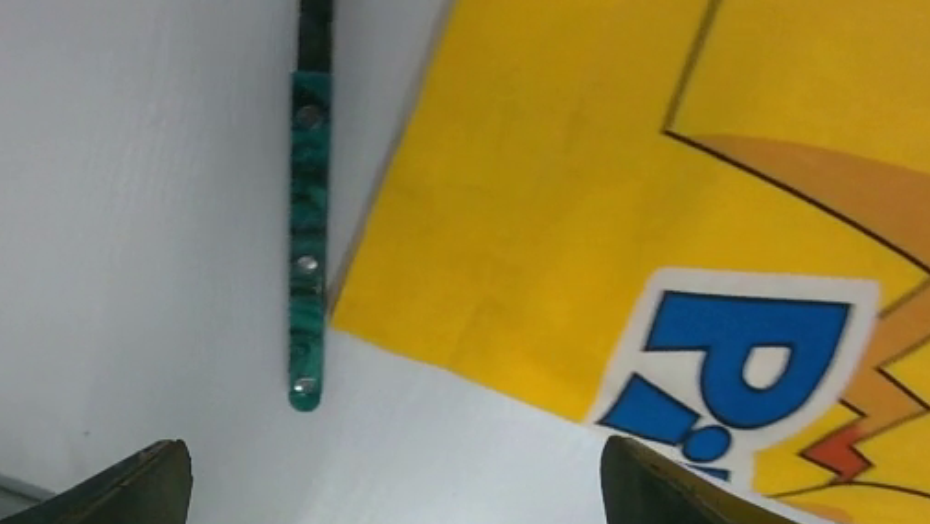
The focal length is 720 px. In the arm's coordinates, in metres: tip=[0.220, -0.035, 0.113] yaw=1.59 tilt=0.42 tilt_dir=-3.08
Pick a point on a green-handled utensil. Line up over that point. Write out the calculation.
Green-handled utensil: at (309, 232)
Spot straight below the gripper: (401, 286)
Offset right in the image ~ -0.029 m
Offset up in the image ~ 0.020 m
Image right, in the arm's axes = (cos(yaw), sin(yaw)) = (cos(1.59), sin(1.59)) = (-0.019, 1.000)
Image up, in the arm's axes = (-sin(yaw), cos(yaw)) = (-1.000, -0.019)
Move = offset right * image right + offset up * image up = -0.029 * (-0.019, 1.000) + 0.020 * (-1.000, -0.019) = (-0.019, -0.029) m
Target = tip + move = (0.220, -0.035) + (-0.019, -0.029) = (0.201, -0.064) m
Length of the move = sqrt((-0.019)**2 + (-0.029)**2) = 0.035 m
Lined up before moving (within 0.02 m)? 0.035 >= 0.02, so no
